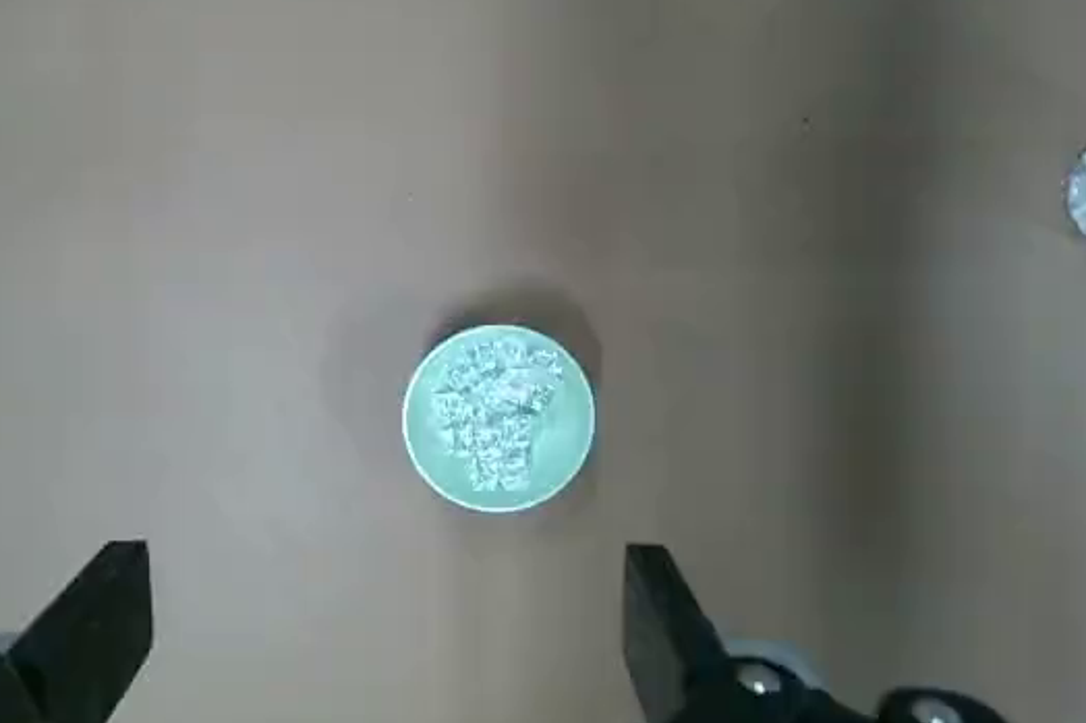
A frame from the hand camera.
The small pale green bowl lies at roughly 0.596 meters from the camera.
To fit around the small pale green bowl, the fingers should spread 0.140 meters.
